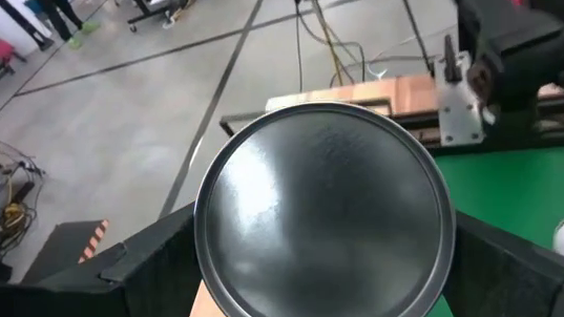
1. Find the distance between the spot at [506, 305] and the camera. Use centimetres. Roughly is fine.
7 centimetres.
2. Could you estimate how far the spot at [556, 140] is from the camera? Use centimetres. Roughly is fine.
40 centimetres.
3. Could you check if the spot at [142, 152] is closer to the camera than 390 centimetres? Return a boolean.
True
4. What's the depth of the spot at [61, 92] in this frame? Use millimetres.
3531 millimetres.
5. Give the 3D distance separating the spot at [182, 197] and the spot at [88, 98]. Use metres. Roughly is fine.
1.97 metres.
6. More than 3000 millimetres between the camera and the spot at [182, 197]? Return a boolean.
False
